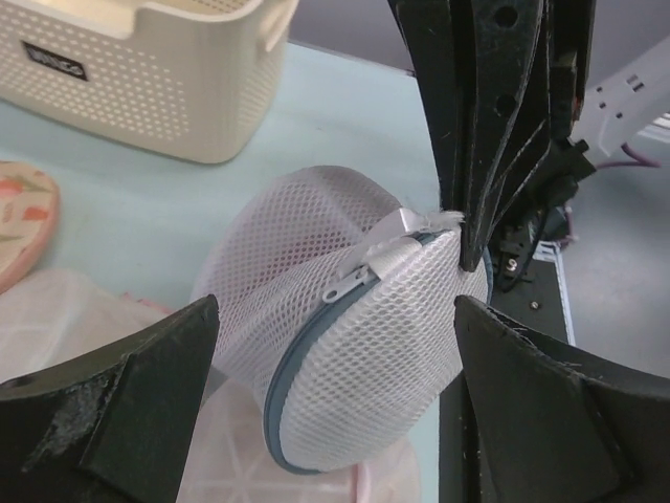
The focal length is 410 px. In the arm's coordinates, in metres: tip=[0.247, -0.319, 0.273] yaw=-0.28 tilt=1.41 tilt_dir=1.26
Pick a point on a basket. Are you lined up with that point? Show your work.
Basket: at (173, 78)
Spot straight below the gripper: (324, 321)
Offset right in the image ≈ -0.126 m
Offset up in the image ≈ 0.264 m
Image right, in the arm's axes = (cos(yaw), sin(yaw)) = (cos(-0.28), sin(-0.28)) = (0.961, -0.276)
Image up, in the arm's axes = (-sin(yaw), cos(yaw)) = (0.276, 0.961)
Move = offset right × image right + offset up × image up = -0.126 × (0.961, -0.276) + 0.264 × (0.276, 0.961) = (-0.048, 0.288) m
Goal = tip + move = (0.247, -0.319) + (-0.048, 0.288) = (0.199, -0.031) m
Length of the move = √((-0.048)² + 0.288²) = 0.292 m
Lined up (within 0.02 m)? 0.292 ≥ 0.02, so no
